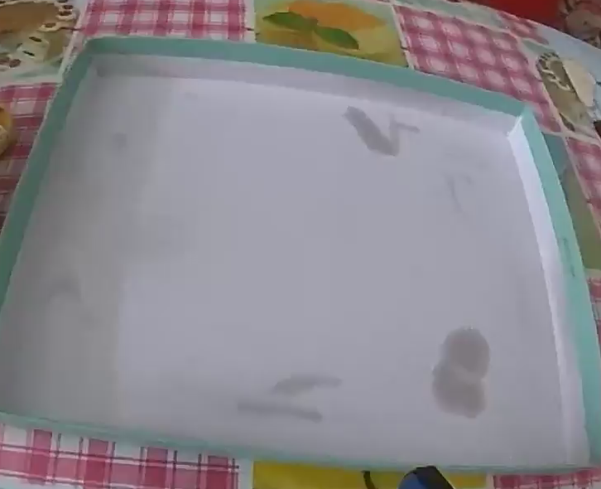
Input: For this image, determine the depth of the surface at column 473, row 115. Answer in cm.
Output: 32.7 cm
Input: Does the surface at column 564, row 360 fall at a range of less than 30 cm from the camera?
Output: Yes
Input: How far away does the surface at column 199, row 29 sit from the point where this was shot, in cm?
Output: 34.4 cm
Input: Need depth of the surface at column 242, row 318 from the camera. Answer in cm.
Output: 23.0 cm
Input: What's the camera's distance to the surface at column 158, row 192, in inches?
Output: 10.2 in
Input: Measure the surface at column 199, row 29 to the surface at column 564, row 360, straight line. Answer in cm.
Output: 31.7 cm
